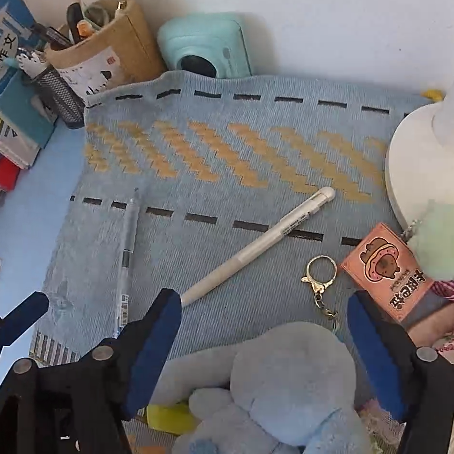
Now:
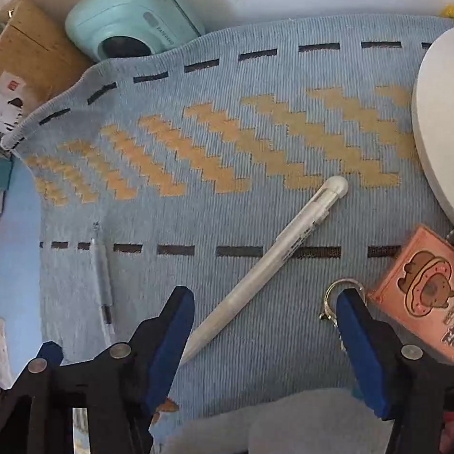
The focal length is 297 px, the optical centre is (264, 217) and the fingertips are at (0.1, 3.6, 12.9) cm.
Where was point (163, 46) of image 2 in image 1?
[226, 74]
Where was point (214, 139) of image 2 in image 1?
[247, 149]
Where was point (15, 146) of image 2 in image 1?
[91, 107]
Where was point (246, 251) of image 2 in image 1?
[256, 227]
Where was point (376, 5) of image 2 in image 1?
[379, 82]
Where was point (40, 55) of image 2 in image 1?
[136, 47]
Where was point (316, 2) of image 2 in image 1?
[338, 71]
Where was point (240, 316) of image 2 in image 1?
[241, 272]
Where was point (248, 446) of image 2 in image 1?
[231, 373]
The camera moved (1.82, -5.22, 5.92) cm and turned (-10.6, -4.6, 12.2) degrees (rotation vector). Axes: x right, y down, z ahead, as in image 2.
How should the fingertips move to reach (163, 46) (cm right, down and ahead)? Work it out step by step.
Match in image 1: (226, 74)
Lens distortion: too large to triangulate
Depth: about 15.9 cm
Right of the camera: about -6.5 cm
Down from the camera: about -11.0 cm
Offset = (right, down, depth) - fingertips = (-6.5, -11.0, 15.9) - (0.1, 3.6, 12.9) = (-6.6, -14.6, 3.0) cm
Between the fingers? no
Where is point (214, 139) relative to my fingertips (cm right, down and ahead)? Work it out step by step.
Match in image 1: (247, 149)
Lens distortion: small
Corrected for the turn = (247, 149) rotated by (10.6, 4.6, -12.2) degrees = (250, 92)
Parallax in y = 92 - 139 = -47 px
Pixels from centre = 92 - 217 = -125 px
Depth = (focal length * move down - pixels from centre * move ahead) / parallax = (297 * (-5.22) - (-125) * 5.92) / (-47) = (-1550.34 - (-740)) / (-47) = -810.34 / (-47) = 17.2 cm
Right of the camera: about -3.1 cm
Down from the camera: about -4.7 cm
Offset = (right, down, depth) - fingertips = (-3.1, -4.7, 17.2) - (0.1, 3.6, 12.9) = (-3.2, -8.3, 4.3) cm
Between the fingers? no
